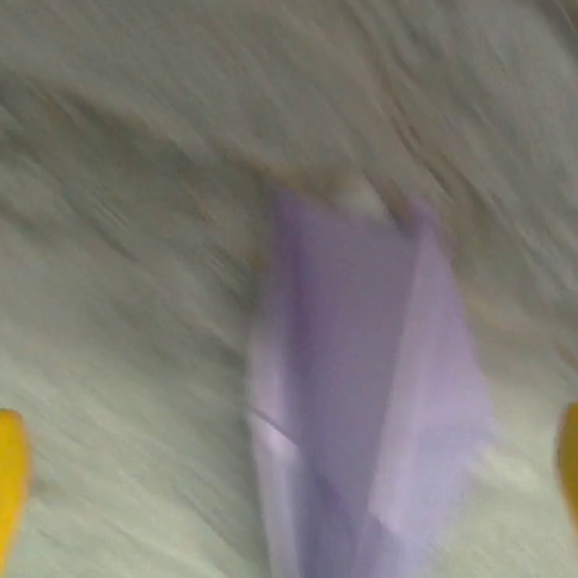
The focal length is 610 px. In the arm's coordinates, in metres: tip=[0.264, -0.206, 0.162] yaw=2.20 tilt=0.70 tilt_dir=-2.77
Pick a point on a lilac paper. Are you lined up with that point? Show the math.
Lilac paper: pixel (370, 416)
Spot straight below the gripper: (208, 387)
Gap right in the picture: about 0.066 m
Gap up in the picture: about -0.012 m
Picture right, in the arm's axes = (cos(yaw), sin(yaw)) = (cos(2.20), sin(2.20)) = (-0.589, 0.808)
Picture up, in the arm's axes = (-sin(yaw), cos(yaw)) = (-0.808, -0.589)
Move = gap right * picture right + gap up * picture up = 0.066 * (-0.589, 0.808) + (-0.012) * (-0.808, -0.589) = (-0.029, 0.060) m
Goal = tip + move = (0.264, -0.206) + (-0.029, 0.060) = (0.235, -0.146) m
Length of the move = sqrt((-0.029)^2 + 0.060^2) = 0.067 m
Lined up (within 0.02 m)? 0.067 >= 0.02, so no
